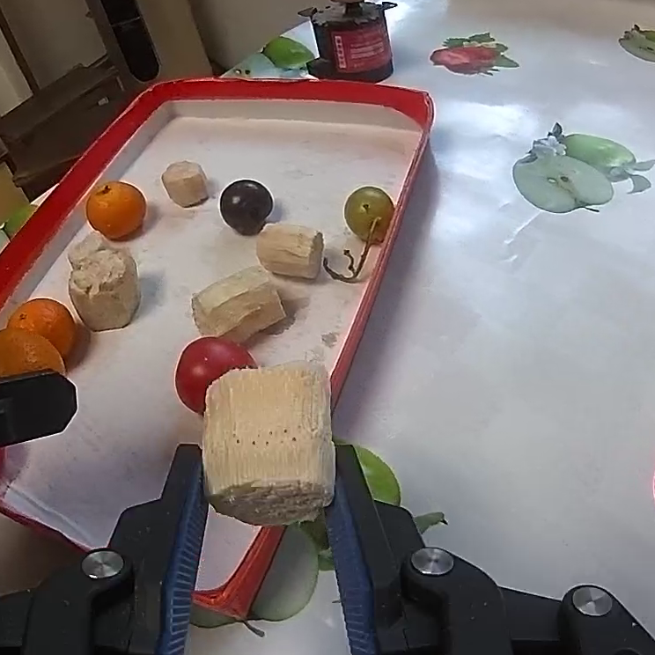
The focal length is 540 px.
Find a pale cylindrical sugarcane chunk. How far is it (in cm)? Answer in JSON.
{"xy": [269, 452], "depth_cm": 10.8}
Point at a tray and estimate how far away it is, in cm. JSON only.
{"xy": [313, 143], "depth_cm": 32.9}
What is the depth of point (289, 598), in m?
0.168
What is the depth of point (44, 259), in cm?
30.8
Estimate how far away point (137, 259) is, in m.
0.295
